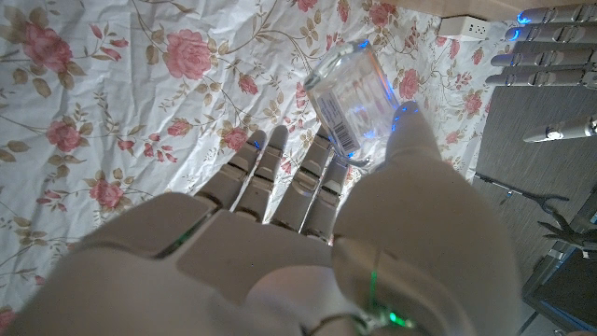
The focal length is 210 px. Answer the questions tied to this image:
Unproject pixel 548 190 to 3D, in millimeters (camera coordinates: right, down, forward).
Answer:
(1657, 96, 1404)

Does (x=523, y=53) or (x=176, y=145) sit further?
(x=176, y=145)

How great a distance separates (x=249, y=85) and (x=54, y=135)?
1.143ft

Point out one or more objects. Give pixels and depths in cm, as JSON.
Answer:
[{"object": "floral curtain", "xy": [122, 103], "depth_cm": 38.2}]

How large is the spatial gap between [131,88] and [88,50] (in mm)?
68

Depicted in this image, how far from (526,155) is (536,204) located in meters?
0.331

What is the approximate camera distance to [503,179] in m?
1.598

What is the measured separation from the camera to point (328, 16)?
1.546 ft

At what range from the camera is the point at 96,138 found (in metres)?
0.385

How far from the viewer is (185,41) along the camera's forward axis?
38.5cm

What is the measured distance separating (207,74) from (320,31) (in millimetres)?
264

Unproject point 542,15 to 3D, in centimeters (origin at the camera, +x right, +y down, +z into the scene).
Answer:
(29.6, -18.2, 25.8)

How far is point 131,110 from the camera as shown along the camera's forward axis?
39.1cm

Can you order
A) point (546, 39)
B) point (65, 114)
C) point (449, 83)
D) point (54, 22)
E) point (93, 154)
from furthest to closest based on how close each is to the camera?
point (449, 83) → point (93, 154) → point (65, 114) → point (54, 22) → point (546, 39)

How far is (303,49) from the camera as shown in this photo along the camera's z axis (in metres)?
0.473

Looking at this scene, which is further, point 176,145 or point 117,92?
point 176,145

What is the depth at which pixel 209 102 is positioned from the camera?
0.446 metres

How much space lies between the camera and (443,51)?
2.268 ft
